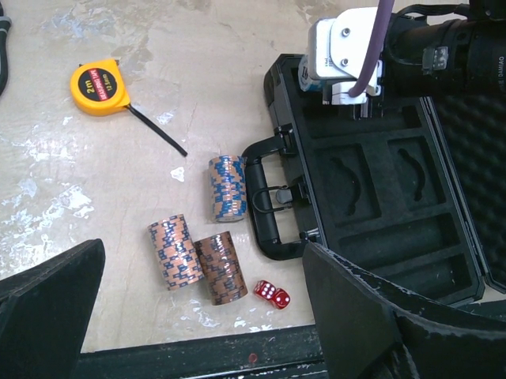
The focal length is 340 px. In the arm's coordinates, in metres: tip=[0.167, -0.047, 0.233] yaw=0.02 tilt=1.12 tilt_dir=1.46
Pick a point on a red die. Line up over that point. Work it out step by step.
Red die: pixel (281, 299)
Spot straight below the gripper: (154, 268)
Offset right in the image ≈ 0.138 m
Offset up in the image ≈ -0.032 m
Image right, in the arm's axes = (cos(yaw), sin(yaw)) = (cos(0.02), sin(0.02)) = (1.000, 0.020)
Image up, in the arm's axes = (-sin(yaw), cos(yaw)) = (-0.020, 1.000)
Move = offset right * image right + offset up * image up = 0.138 * (1.000, 0.020) + (-0.032) * (-0.020, 1.000) = (0.139, -0.029) m
Goal = tip + move = (0.167, -0.047) + (0.139, -0.029) = (0.306, -0.076) m
Length of the move = sqrt(0.139^2 + (-0.029)^2) = 0.142 m
Lined up to begin with (within 0.02 m)? 0.142 >= 0.02, so no
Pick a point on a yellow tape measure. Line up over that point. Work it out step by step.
Yellow tape measure: pixel (100, 95)
Spot straight below the gripper: (154, 268)
Offset right in the image ≈ -0.069 m
Offset up in the image ≈ 0.179 m
Image right, in the arm's axes = (cos(yaw), sin(yaw)) = (cos(0.02), sin(0.02)) = (1.000, 0.020)
Image up, in the arm's axes = (-sin(yaw), cos(yaw)) = (-0.020, 1.000)
Move = offset right * image right + offset up * image up = -0.069 * (1.000, 0.020) + 0.179 * (-0.020, 1.000) = (-0.073, 0.178) m
Goal = tip + move = (0.167, -0.047) + (-0.073, 0.178) = (0.094, 0.131) m
Length of the move = sqrt((-0.073)^2 + 0.178^2) = 0.192 m
Lined up to begin with (within 0.02 m)? 0.192 >= 0.02, so no
